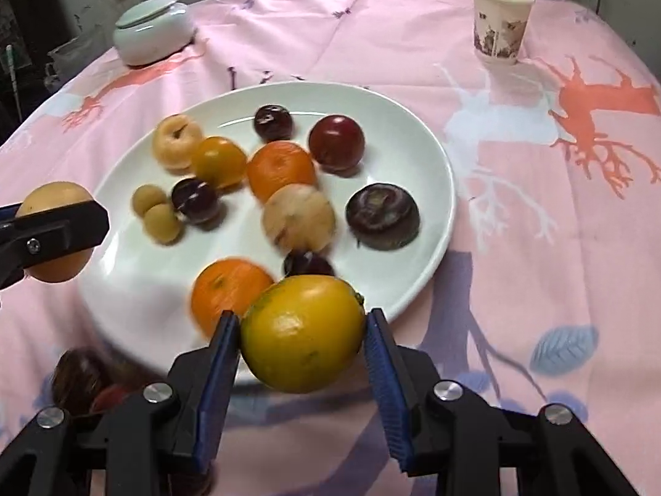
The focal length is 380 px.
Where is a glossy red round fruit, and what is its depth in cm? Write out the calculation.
Pixel: (335, 137)
Edges: (308, 143), (364, 143)
Size in the image = 364 - 308 = 56 px
True size ≈ 3.8 cm
Distance = focal length · true size / size in the image = 380 · 3.8 / 56 = 25.8 cm
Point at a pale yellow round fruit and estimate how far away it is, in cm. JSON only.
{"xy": [304, 329], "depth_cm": 10.4}
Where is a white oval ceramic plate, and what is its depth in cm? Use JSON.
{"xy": [136, 282], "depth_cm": 23.4}
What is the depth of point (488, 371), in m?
0.163
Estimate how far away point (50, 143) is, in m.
0.413
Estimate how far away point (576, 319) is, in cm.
16.5
